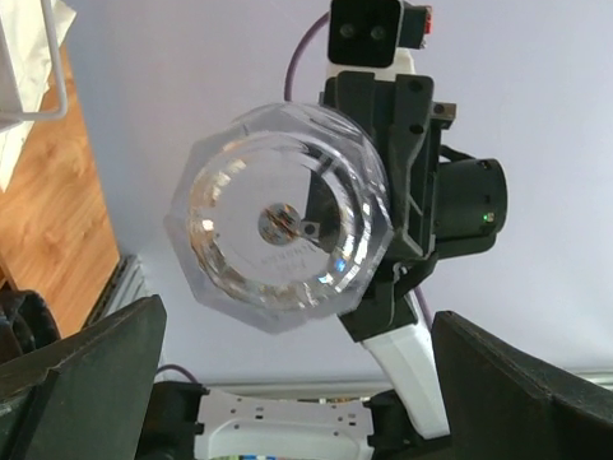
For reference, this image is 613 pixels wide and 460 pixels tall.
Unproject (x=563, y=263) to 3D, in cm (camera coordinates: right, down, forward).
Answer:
(42.1, 5.4, 81.5)

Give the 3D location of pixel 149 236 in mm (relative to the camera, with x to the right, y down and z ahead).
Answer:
(-249, 10, 786)

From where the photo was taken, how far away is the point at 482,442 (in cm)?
10.4

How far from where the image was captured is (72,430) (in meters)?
0.088

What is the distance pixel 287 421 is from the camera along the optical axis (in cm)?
54.4

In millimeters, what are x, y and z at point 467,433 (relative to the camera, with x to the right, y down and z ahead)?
(37, 47, 113)

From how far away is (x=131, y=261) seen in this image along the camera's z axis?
0.788 meters

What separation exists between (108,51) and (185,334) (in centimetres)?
48.4

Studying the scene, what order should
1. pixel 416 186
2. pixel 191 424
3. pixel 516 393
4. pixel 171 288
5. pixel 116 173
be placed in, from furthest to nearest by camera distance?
pixel 171 288 → pixel 116 173 → pixel 191 424 → pixel 416 186 → pixel 516 393

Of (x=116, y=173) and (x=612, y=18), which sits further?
(x=116, y=173)

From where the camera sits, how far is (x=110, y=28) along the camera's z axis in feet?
2.080

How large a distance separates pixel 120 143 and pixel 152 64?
4.89 inches

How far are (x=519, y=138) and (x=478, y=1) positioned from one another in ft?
0.639

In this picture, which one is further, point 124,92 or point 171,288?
point 171,288

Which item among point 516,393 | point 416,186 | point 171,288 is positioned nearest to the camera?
point 516,393

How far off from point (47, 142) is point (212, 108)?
0.229 metres

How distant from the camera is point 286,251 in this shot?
0.152 metres

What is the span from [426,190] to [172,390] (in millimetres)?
402

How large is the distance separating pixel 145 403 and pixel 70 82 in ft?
1.849

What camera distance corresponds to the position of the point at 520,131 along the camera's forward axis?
70.3 cm

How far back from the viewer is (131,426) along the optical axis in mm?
120

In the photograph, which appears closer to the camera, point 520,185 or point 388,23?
point 388,23

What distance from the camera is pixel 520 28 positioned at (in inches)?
25.10
